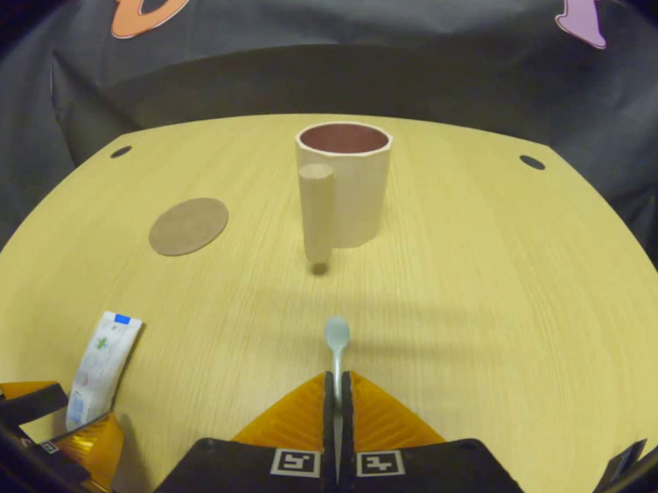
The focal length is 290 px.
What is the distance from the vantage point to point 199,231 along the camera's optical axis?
0.273 m

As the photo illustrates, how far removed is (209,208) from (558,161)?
628 mm

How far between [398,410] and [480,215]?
26.2 cm

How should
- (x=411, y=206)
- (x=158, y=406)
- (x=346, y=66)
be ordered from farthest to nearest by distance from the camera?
1. (x=346, y=66)
2. (x=411, y=206)
3. (x=158, y=406)

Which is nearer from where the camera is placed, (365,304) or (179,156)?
(365,304)

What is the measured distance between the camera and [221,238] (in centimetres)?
26.5

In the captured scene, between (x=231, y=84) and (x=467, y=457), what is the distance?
674mm

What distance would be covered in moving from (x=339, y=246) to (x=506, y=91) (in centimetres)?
51.0

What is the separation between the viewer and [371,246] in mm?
253

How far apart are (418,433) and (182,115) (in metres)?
0.738

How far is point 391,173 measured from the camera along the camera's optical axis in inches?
13.64

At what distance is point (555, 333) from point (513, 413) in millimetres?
91

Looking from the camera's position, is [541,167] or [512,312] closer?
[512,312]

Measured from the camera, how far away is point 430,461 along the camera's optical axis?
56 mm

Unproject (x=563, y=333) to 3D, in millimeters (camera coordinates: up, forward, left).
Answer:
(-78, 175, -202)

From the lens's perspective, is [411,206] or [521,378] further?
[411,206]

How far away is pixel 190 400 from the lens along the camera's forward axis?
0.495 feet

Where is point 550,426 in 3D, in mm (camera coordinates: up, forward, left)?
(-141, 118, -161)

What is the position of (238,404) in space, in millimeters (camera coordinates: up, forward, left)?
(-113, 152, 59)

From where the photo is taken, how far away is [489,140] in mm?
457

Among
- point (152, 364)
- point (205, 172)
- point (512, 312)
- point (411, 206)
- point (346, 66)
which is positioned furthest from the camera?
point (346, 66)

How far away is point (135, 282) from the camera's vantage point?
0.226m

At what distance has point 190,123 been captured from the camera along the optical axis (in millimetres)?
545
